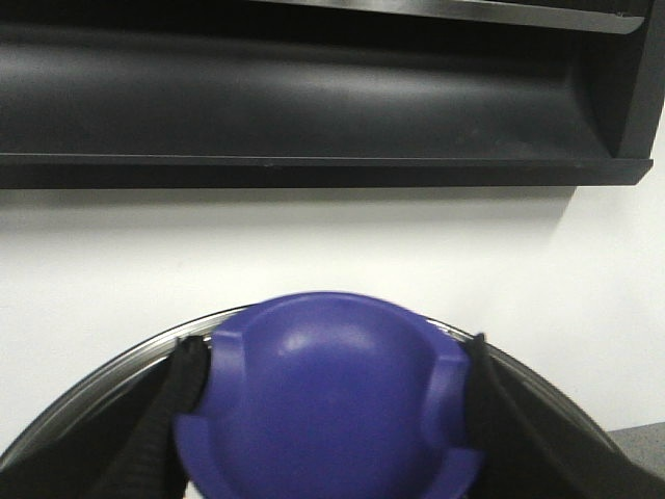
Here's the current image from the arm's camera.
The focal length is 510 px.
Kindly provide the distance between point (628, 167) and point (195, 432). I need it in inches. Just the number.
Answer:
17.2
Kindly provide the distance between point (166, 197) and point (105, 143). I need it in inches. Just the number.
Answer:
2.9
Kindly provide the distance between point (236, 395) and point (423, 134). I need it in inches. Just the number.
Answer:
12.8
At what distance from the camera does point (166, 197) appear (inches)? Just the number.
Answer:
15.6
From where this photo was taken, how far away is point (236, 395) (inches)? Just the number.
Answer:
4.1
